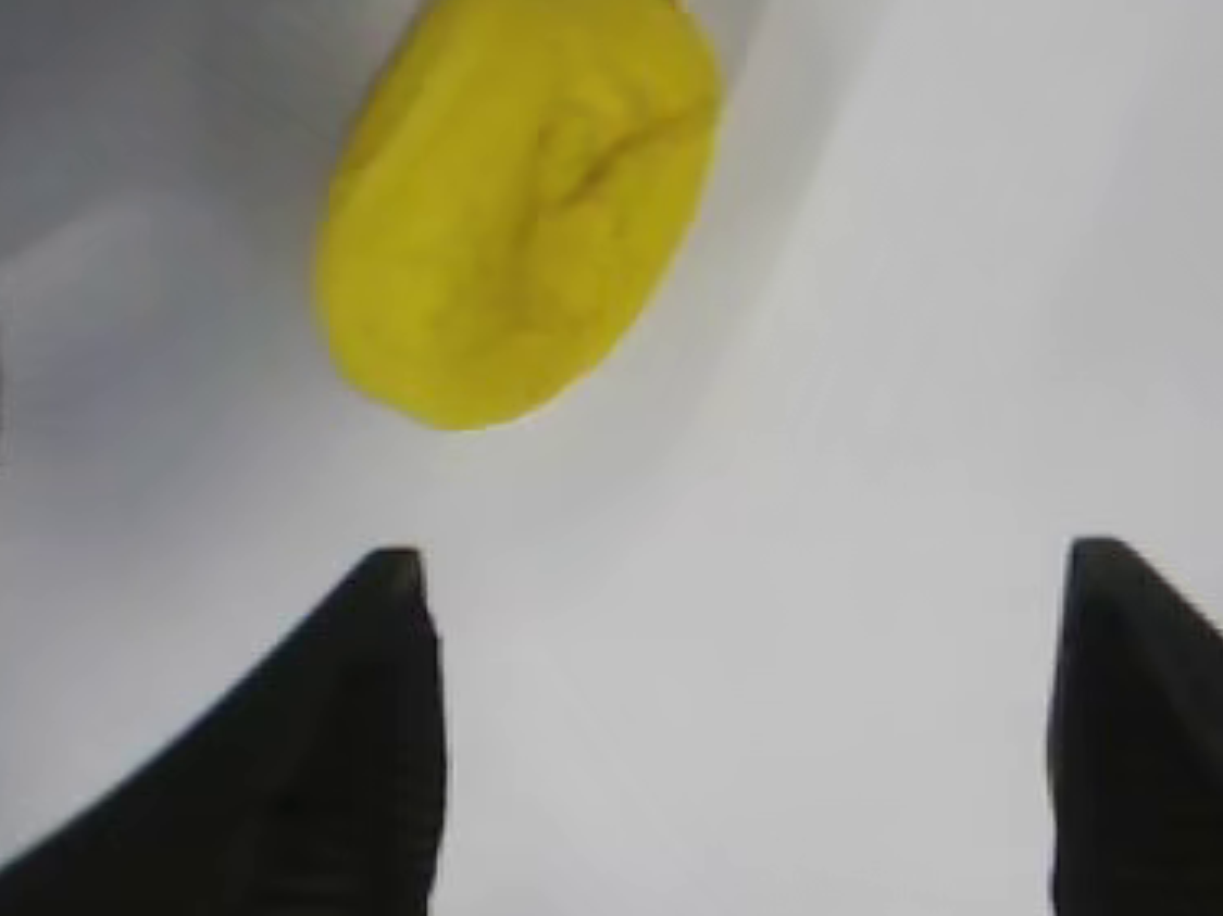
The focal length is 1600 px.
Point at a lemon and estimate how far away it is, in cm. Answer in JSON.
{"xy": [520, 184], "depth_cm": 21.6}
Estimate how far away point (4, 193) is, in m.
0.253
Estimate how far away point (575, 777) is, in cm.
27.5
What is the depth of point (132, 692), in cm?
27.2
